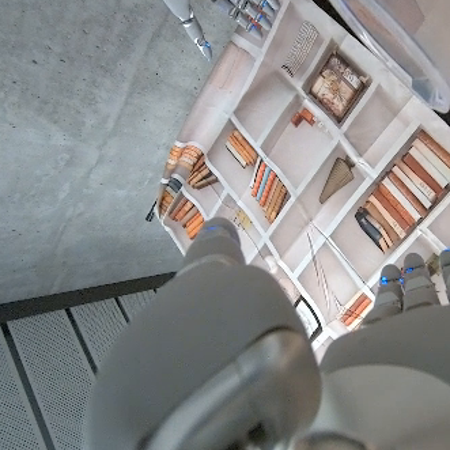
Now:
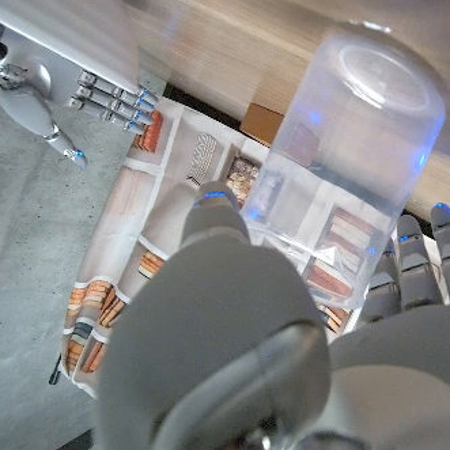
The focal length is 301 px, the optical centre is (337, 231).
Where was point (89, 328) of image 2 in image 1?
[179, 184]
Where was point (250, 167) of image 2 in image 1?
[344, 68]
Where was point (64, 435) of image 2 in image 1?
[149, 269]
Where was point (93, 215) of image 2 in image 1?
[197, 87]
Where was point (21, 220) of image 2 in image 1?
[143, 73]
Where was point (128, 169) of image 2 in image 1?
[234, 45]
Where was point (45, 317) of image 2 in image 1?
[150, 167]
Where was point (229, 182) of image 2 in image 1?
[320, 79]
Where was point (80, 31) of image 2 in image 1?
out of view
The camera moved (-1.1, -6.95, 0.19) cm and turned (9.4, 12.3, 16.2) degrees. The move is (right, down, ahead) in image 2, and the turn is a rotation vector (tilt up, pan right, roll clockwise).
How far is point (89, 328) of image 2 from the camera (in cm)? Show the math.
Same point in image 1: (179, 184)
Lens distortion: small, but non-square pixels can throw off triangulation
Estimated depth ≈ 90.7 cm
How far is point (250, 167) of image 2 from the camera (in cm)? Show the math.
Same point in image 1: (344, 68)
Lens distortion: small, but non-square pixels can throw off triangulation
Estimated depth ≈ 79.9 cm
